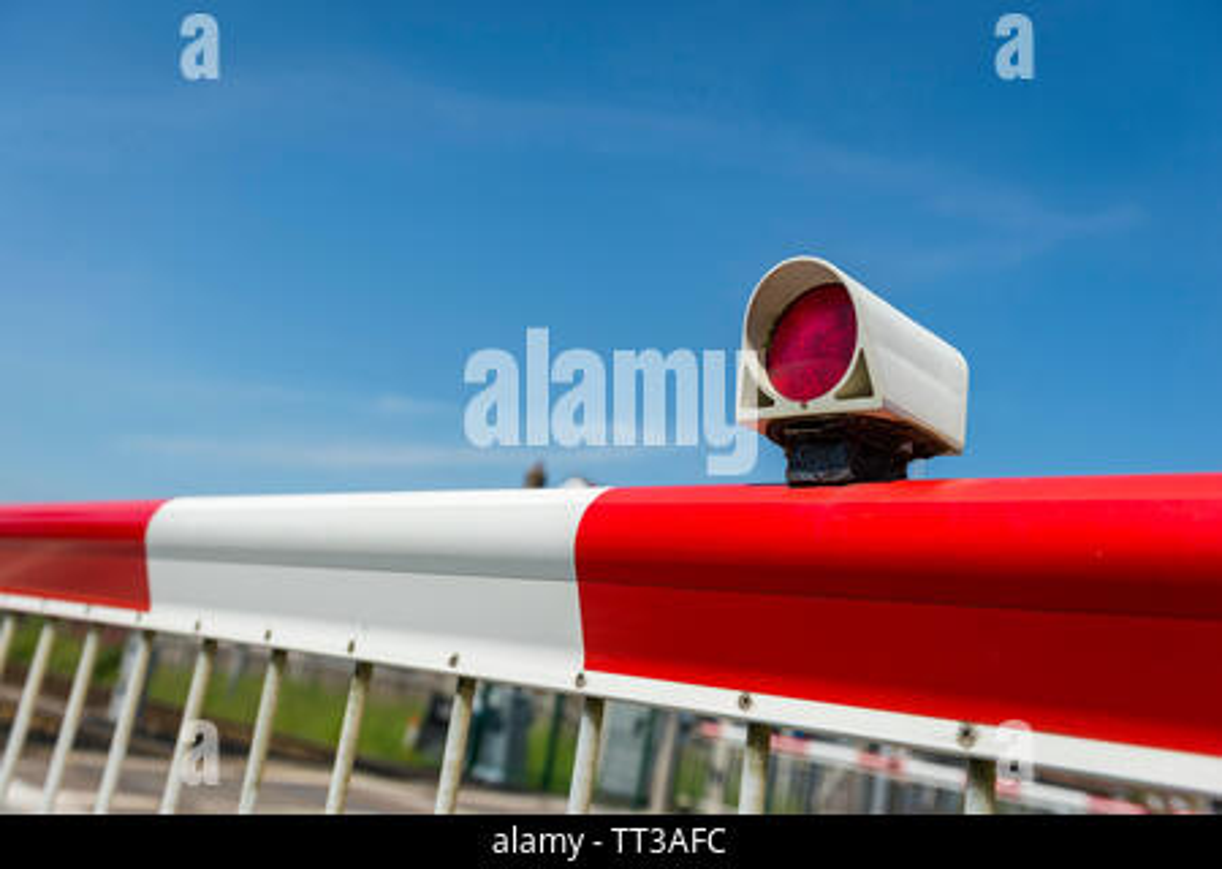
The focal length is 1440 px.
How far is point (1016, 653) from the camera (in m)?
1.063
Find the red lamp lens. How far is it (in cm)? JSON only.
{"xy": [813, 343], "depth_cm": 121.2}
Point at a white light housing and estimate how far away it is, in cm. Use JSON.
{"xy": [864, 373], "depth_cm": 117.4}
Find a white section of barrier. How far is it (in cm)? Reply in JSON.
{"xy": [381, 577], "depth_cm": 144.2}
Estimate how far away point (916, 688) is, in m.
1.096
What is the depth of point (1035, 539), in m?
1.056
